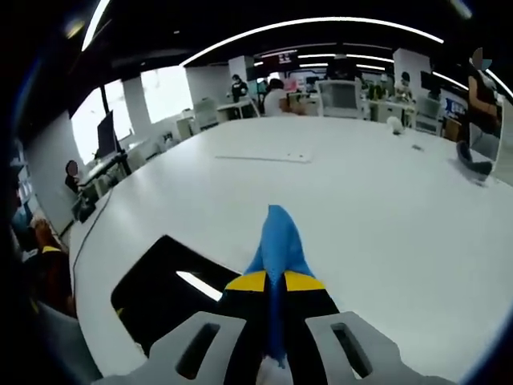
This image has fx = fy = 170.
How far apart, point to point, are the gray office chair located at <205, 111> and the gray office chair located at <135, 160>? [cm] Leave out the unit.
214.1

